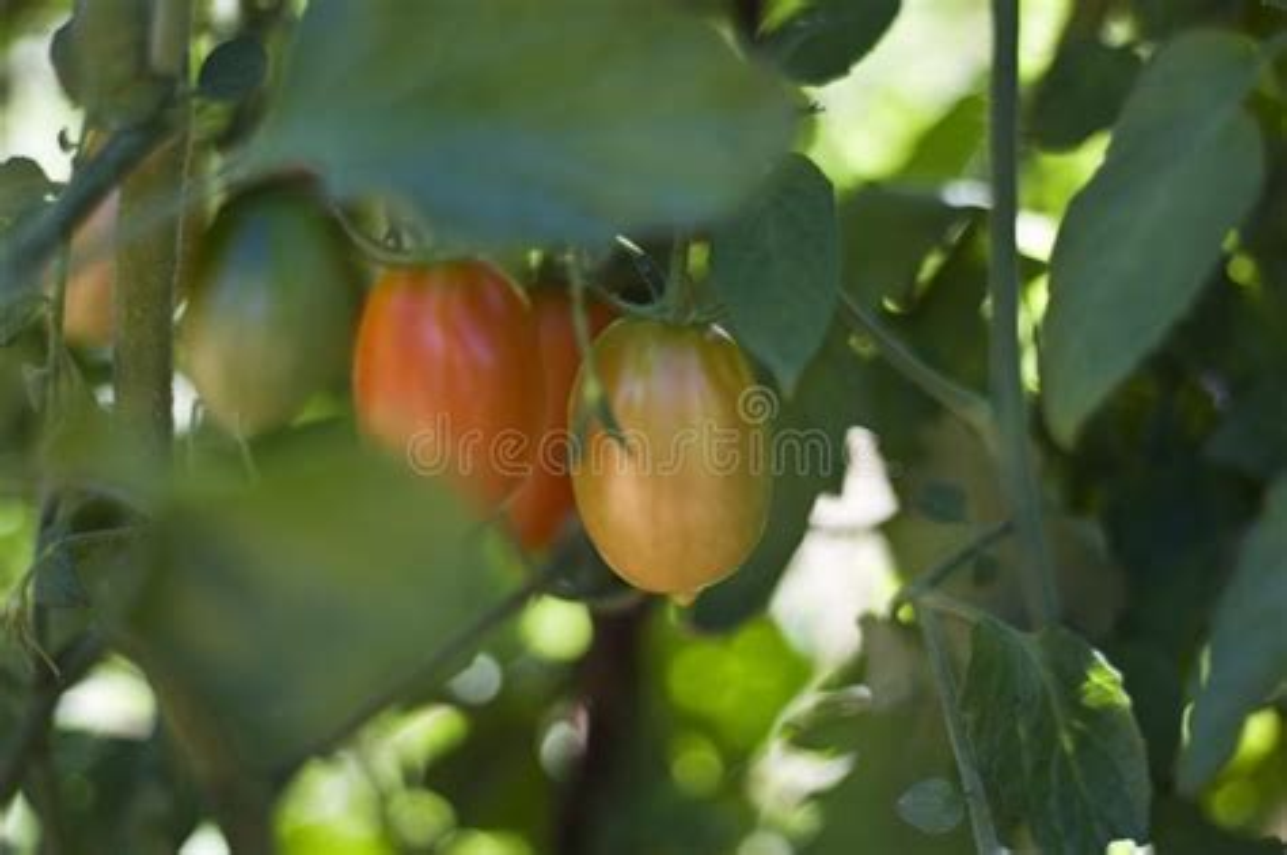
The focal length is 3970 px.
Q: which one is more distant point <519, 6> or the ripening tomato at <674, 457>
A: the ripening tomato at <674, 457>
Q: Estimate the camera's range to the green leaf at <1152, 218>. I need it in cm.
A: 83.4cm
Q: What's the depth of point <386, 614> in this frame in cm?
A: 64.9cm
